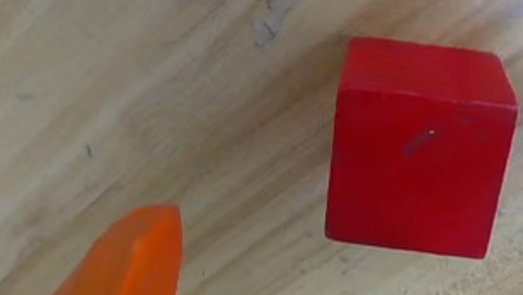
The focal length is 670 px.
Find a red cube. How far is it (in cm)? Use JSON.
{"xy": [426, 113], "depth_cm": 14.6}
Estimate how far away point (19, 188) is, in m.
0.212
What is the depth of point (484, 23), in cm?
17.6
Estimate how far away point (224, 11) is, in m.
0.180
